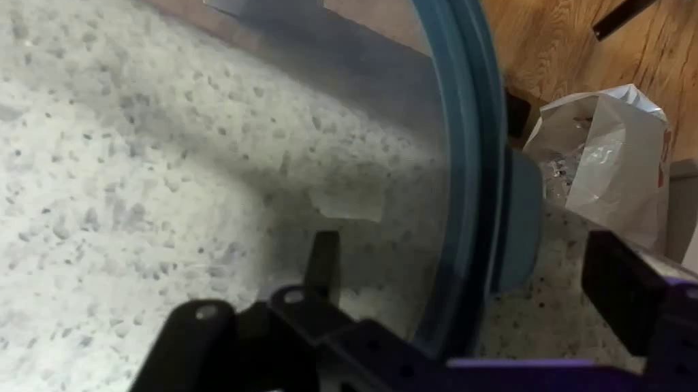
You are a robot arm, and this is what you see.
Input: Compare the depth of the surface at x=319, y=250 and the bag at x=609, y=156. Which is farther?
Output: bag at x=609, y=156
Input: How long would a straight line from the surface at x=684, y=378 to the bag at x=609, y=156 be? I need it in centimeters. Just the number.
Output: 75.5
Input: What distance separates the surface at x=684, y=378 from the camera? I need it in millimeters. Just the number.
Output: 80
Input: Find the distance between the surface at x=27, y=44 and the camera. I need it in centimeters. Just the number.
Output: 16.2
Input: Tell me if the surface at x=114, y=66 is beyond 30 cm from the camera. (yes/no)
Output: no
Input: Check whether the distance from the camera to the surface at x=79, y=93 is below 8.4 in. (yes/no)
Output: yes
